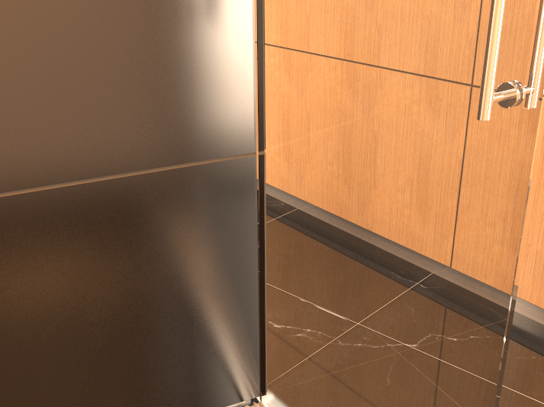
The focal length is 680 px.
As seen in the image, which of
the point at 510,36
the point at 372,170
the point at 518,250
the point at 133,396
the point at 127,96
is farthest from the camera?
the point at 133,396

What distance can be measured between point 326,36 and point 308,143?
11.2 inches

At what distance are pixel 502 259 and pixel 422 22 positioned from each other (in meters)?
0.50

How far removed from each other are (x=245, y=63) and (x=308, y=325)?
2.52 ft

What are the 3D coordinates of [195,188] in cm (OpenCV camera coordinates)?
(-22, -4, 194)

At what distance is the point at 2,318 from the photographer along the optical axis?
1803 mm

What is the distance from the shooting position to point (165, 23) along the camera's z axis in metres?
1.74

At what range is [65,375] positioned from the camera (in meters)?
1.95

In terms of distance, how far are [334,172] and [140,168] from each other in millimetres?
532

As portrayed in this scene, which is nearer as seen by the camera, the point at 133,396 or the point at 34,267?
the point at 34,267

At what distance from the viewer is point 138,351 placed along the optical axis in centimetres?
203

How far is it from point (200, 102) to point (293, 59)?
288mm

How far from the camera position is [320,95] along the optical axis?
169cm

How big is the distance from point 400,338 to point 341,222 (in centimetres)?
32

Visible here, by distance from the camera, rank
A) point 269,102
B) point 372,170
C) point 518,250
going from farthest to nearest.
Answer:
point 269,102 > point 372,170 > point 518,250

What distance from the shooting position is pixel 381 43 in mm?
1494

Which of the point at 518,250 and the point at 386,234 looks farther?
the point at 386,234

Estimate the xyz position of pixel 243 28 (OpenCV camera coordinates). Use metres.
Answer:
(-0.08, -0.47, 1.84)

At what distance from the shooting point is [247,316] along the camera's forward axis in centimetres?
218

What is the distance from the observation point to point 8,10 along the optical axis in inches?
61.3

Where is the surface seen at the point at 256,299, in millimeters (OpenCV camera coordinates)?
(-49, 311, 2170)

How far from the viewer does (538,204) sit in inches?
105

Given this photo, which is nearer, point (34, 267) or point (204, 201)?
point (34, 267)
